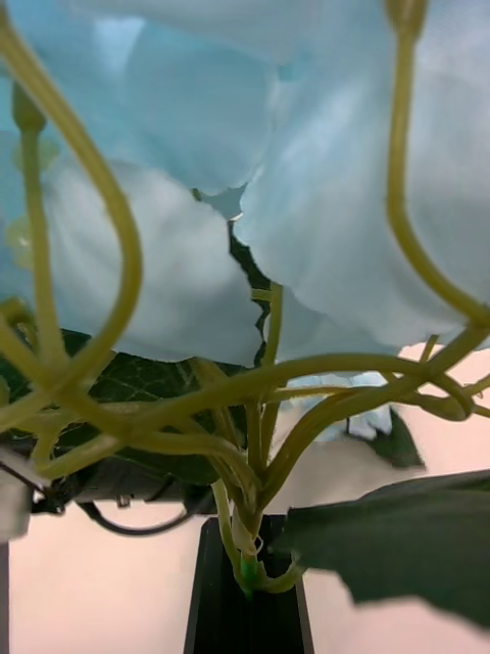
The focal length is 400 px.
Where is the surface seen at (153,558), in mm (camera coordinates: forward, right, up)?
(424, -92, -245)

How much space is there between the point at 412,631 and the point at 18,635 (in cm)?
44.8

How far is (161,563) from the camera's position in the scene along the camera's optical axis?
0.415 metres

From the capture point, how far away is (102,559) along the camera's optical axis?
460 mm

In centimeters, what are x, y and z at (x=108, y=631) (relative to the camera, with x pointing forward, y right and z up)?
(40.4, -13.4, -30.9)

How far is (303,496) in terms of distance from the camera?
0.372 m

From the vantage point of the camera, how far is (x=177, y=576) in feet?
1.303

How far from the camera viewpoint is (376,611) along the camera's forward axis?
295mm

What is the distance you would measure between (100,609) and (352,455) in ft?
1.039

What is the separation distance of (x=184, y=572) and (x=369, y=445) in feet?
0.729

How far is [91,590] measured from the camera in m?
0.444

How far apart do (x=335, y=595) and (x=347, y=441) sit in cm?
12.5

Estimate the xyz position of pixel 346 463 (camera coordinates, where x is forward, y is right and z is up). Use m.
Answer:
(0.367, 0.098, -0.124)

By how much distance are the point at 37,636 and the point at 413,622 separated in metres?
0.415

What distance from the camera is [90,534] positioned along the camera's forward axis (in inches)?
19.35

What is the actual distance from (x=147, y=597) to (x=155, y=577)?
1.8 centimetres

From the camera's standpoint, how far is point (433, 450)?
335mm

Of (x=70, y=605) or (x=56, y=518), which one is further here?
(x=56, y=518)

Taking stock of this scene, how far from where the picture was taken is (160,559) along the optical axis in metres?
0.418
